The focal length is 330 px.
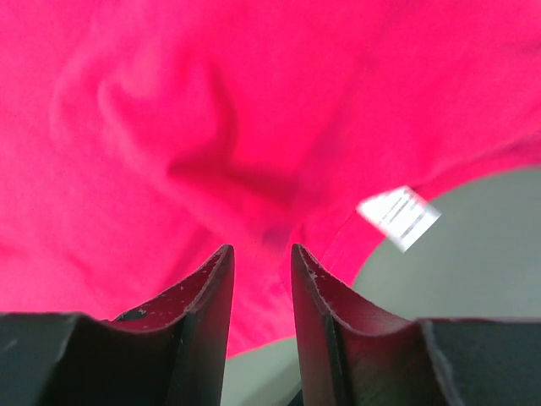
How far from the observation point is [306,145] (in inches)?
7.48

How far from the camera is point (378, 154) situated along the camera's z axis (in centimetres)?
18.2

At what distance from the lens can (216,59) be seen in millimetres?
180

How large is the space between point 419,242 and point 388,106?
8.9 cm

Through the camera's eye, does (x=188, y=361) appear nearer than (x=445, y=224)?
Yes

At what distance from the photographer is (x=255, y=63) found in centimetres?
17.9

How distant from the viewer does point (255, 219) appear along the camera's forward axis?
211 millimetres

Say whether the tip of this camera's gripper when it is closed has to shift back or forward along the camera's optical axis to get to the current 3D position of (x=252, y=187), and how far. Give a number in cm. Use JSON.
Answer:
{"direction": "forward", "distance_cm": 5.4}

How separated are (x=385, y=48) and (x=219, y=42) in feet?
0.283

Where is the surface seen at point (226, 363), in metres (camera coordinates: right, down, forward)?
(-0.036, 0.127, 0.267)

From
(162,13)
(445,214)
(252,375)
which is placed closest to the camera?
(162,13)

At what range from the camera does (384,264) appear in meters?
0.216

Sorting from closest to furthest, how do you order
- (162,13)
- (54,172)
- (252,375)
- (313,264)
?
1. (313,264)
2. (162,13)
3. (54,172)
4. (252,375)

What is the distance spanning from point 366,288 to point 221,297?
150mm

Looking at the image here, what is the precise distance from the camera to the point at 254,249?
22.0 cm

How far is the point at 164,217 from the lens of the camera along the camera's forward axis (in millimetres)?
224

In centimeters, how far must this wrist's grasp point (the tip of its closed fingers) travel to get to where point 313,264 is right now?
3.8

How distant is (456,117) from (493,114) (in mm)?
16

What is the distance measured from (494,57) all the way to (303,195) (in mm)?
116

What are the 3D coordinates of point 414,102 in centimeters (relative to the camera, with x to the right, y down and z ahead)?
(7.3, -5.2, 16.6)

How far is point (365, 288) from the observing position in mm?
225

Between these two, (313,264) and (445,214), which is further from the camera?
(445,214)

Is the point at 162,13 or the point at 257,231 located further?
the point at 257,231

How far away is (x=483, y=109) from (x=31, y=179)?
0.280 meters

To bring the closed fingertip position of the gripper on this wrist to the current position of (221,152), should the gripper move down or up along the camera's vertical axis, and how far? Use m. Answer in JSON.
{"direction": "up", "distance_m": 0.052}

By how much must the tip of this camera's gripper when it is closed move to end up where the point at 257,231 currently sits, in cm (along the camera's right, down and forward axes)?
(-0.5, -0.4, 6.6)

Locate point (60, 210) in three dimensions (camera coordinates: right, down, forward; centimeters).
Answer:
(-15.1, 0.3, 23.6)
